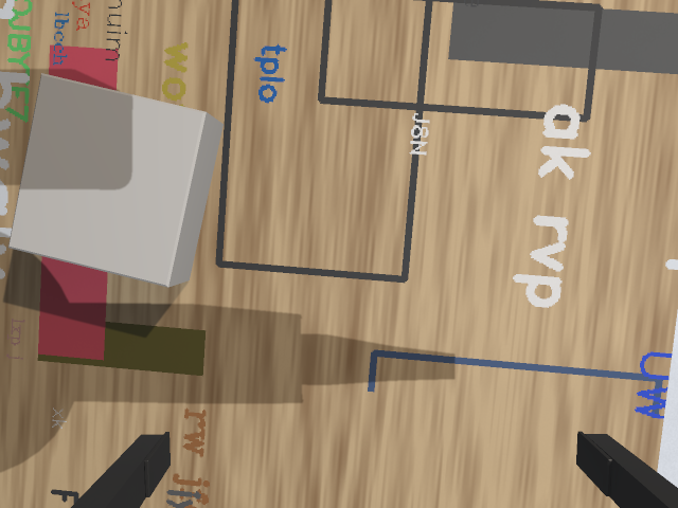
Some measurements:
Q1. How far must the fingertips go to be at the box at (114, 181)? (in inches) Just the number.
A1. 4.9

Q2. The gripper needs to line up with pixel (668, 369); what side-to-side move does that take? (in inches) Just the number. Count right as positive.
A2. 4.7

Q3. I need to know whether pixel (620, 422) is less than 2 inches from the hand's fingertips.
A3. no

